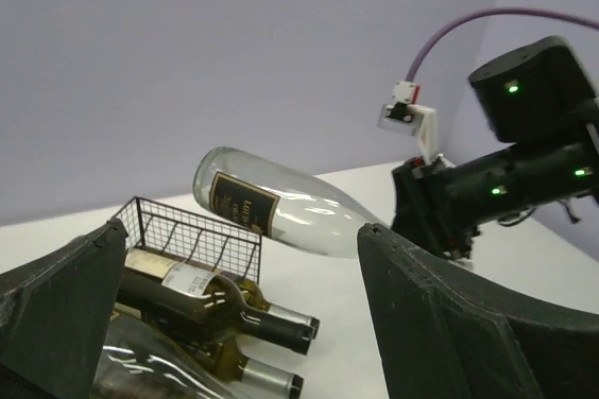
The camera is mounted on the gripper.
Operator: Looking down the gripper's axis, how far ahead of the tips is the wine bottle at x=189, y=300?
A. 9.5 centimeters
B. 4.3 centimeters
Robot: A. 9.5 centimeters
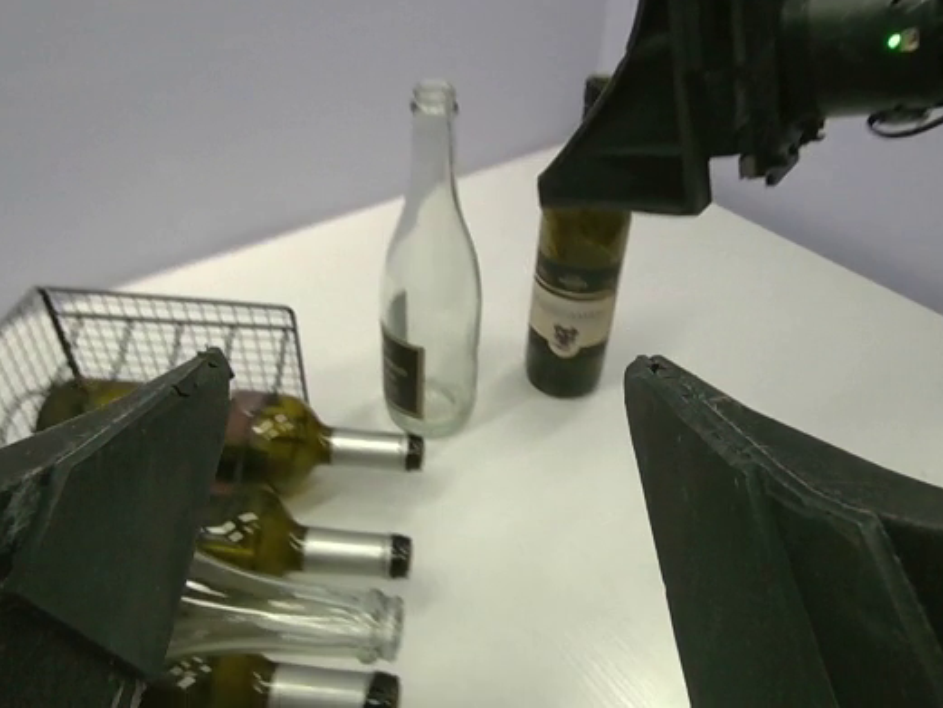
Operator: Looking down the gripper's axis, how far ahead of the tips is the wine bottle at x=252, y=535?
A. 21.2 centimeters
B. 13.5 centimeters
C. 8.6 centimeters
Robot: C. 8.6 centimeters
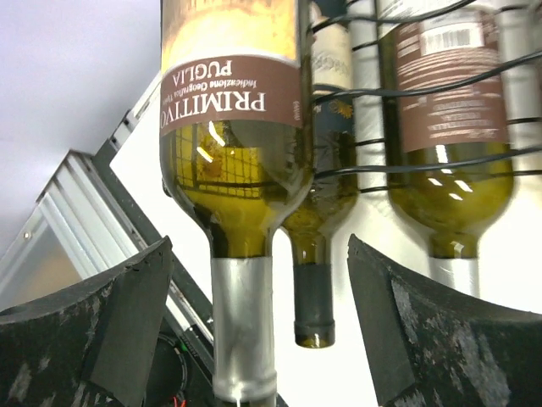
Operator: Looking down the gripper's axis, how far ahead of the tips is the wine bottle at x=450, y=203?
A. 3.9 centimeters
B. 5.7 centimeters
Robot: A. 3.9 centimeters
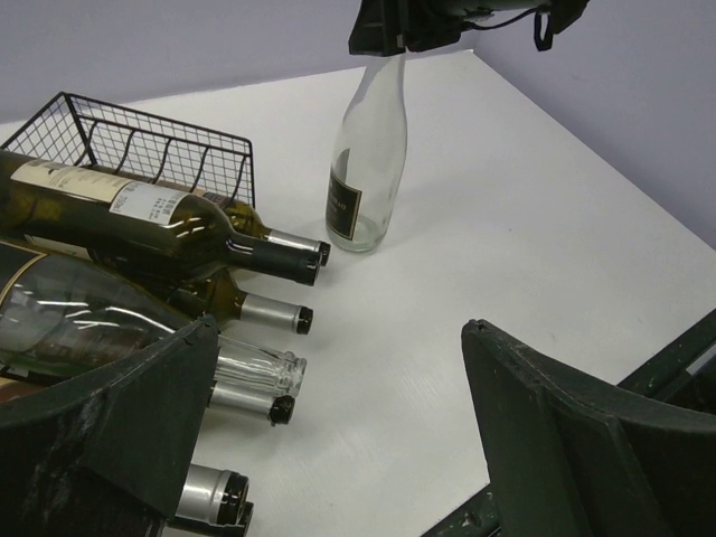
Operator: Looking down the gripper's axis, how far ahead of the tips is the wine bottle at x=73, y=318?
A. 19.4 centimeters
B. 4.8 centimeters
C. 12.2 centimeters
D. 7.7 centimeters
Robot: D. 7.7 centimeters
